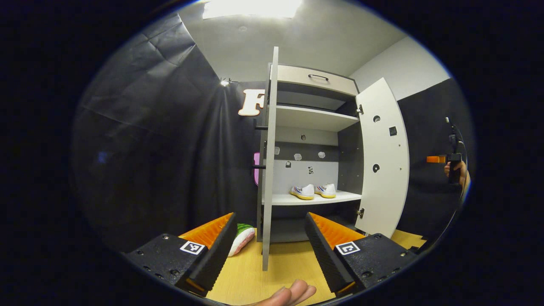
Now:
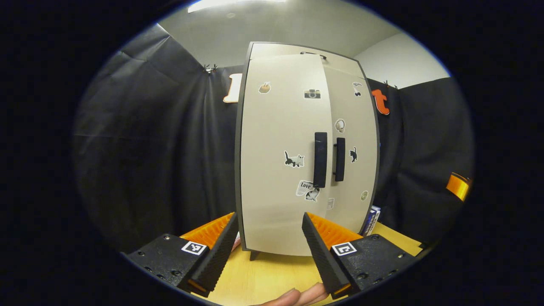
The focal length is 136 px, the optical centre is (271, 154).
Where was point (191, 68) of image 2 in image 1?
[210, 79]
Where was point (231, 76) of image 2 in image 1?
[245, 91]
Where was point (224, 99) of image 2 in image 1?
[239, 112]
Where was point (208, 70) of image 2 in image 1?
[224, 84]
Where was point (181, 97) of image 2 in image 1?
[203, 106]
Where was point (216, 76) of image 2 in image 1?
[231, 90]
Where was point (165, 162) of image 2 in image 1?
[186, 161]
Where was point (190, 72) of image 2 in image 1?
[210, 83]
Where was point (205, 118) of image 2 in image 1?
[221, 128]
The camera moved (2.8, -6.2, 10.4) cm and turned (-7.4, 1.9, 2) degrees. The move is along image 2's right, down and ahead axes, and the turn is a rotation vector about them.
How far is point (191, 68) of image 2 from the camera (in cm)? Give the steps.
Match in image 1: (210, 79)
Lens distortion: too large to triangulate
Depth by eye ≈ 57.2 cm
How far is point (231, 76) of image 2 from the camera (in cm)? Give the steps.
Match in image 1: (245, 91)
Lens distortion: too large to triangulate
Depth by eye ≈ 81.7 cm
